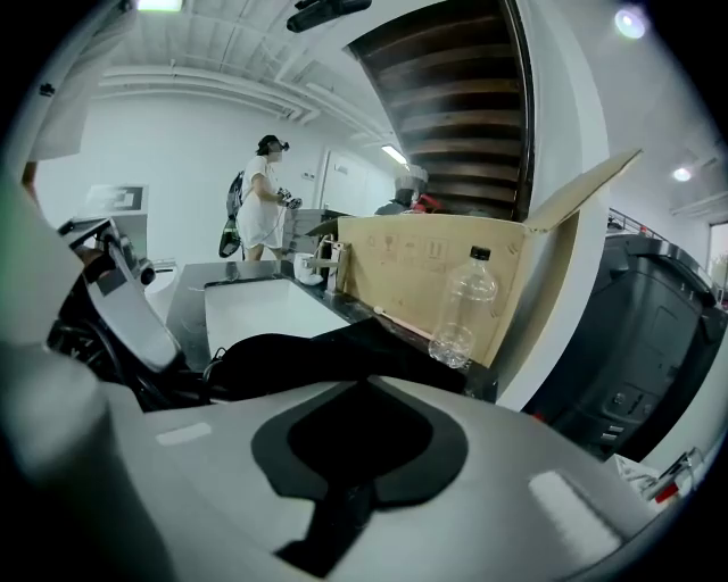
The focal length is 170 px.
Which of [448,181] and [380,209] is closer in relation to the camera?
[380,209]

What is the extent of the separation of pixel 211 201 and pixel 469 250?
2630mm

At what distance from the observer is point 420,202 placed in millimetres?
757

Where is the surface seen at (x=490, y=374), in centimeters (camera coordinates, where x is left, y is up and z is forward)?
(-26.3, -17.2, 28.4)

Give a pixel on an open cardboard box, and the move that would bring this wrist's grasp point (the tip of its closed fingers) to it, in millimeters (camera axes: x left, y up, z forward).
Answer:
(433, 273), offset (-156, 89, 237)

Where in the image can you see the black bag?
(306, 352)

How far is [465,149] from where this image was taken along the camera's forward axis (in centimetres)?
123.7

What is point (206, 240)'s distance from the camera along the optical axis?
5.555ft

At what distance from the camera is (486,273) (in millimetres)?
228

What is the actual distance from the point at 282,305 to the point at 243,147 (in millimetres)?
2508

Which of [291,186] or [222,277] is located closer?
[222,277]

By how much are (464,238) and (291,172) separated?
2686mm

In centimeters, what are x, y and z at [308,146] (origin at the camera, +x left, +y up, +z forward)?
(79.3, 214.6, 205.0)

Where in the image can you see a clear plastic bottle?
(462, 306)

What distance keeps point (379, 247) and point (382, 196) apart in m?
3.505

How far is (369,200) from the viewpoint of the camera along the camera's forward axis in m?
3.180

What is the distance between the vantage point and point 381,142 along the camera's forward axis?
2340mm

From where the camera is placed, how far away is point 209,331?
10.58 inches

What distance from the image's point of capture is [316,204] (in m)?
2.531

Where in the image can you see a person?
(263, 210)

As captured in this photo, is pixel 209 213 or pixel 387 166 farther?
pixel 387 166
